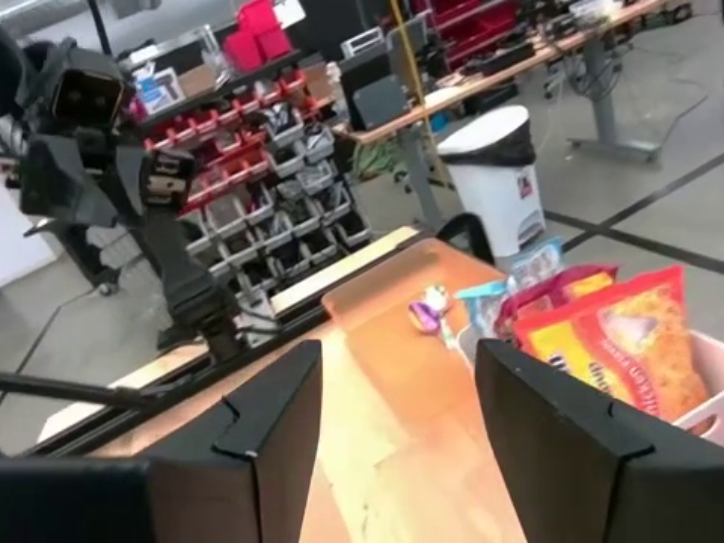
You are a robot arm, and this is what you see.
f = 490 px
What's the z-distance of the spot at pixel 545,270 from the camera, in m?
0.449 m

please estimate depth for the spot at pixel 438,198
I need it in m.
3.181 m

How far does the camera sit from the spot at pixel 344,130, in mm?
2463 mm

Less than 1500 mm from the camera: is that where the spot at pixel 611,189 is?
no

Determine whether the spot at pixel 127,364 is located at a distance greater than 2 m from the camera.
yes

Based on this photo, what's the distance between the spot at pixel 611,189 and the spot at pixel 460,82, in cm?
99.2 cm

